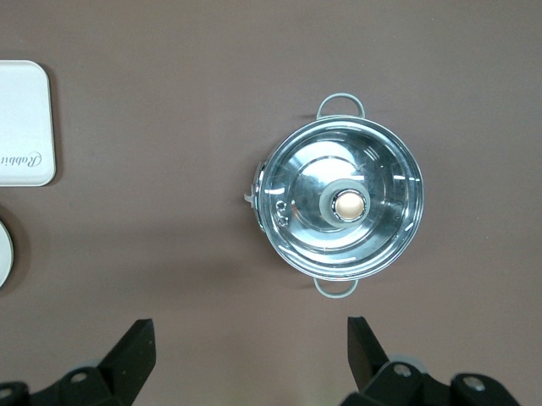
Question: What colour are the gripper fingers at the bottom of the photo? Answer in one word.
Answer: Black

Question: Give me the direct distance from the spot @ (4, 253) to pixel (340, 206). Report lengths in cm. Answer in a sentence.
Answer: They're about 60.9 cm apart.

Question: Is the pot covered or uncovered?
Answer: The pot is covered with its lid.

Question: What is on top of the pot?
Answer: A see-through lid

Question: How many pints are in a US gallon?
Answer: Eight pints

